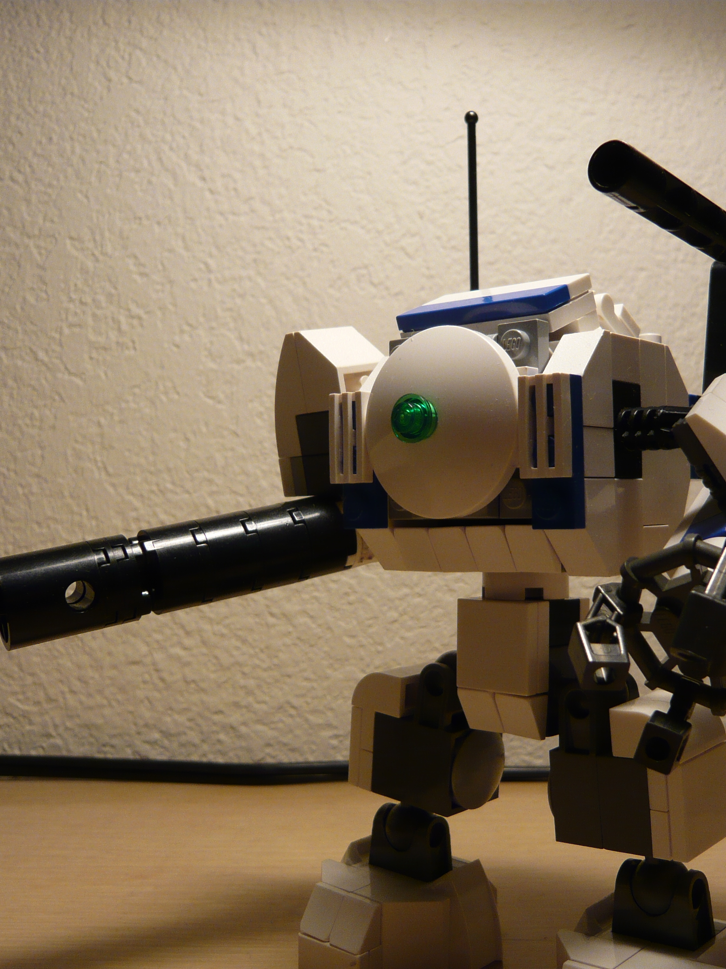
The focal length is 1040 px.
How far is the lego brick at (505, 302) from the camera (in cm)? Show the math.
Edges: (396, 319), (589, 289)
Real span ≈ 3.5 cm
Apparent span = sqrt((589 - 396)^2 + (319 - 289)^2) = 195 px
Distance = focal length * real span / apparent span = 1040 * 3.5 / 195 = 18.7 cm
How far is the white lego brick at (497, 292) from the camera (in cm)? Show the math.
Edges: (423, 305), (590, 280)
Real span ≈ 3.1 cm
Apparent span = sqrt((590 - 423)^2 + (305 - 280)^2) = 169 px
Distance = focal length * real span / apparent span = 1040 * 3.1 / 169 = 19.1 cm
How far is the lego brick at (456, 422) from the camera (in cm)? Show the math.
Edges: (442, 325), (442, 518)
Real span ≈ 3.1 cm
Apparent span = 518 - 325 = 193 px
Distance = focal length * real span / apparent span = 1040 * 3.1 / 193 = 16.7 cm
